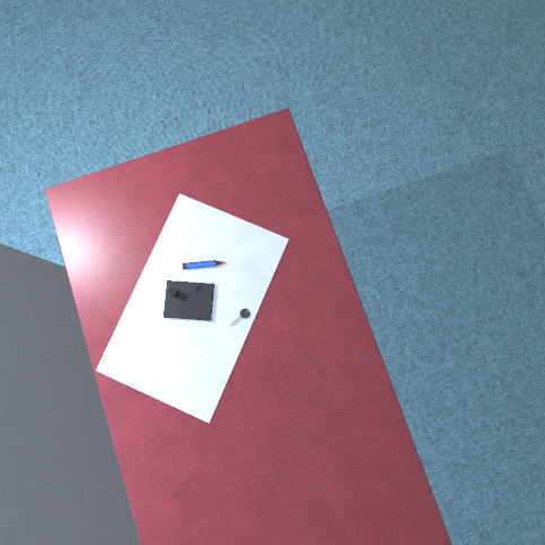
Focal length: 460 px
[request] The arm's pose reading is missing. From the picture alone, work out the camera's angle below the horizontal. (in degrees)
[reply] Approximately 81°
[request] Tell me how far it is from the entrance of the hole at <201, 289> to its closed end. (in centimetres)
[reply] Approximately 0.5 cm
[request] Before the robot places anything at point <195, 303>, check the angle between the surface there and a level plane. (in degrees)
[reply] Approximately 0°
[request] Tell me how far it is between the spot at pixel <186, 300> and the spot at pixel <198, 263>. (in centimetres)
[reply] Approximately 8.4 cm
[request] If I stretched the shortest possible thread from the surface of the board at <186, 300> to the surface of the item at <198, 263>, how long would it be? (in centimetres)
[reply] Approximately 2.7 cm
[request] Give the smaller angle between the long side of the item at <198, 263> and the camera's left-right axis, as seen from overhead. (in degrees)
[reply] Approximately 5°
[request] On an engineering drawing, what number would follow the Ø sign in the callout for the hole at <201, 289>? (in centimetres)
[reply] Approximately 2.1 cm
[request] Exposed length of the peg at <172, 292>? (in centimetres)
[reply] Approximately 2.5 cm
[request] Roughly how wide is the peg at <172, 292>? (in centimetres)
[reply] Approximately 1.8 cm
